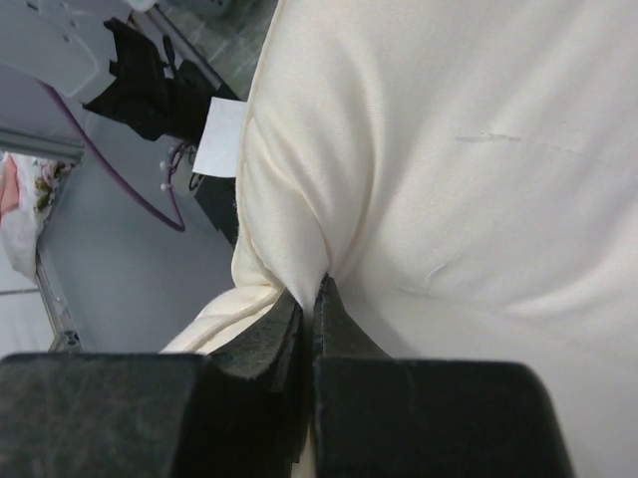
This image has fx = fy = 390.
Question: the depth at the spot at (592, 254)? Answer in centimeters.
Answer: 18 cm

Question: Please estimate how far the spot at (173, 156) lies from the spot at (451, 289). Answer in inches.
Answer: 18 in

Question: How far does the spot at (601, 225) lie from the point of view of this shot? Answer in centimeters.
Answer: 18 cm

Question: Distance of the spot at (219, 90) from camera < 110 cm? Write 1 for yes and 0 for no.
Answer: 1

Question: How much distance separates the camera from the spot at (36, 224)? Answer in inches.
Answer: 30 in

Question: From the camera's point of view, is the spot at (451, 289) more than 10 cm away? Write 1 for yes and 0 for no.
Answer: 1

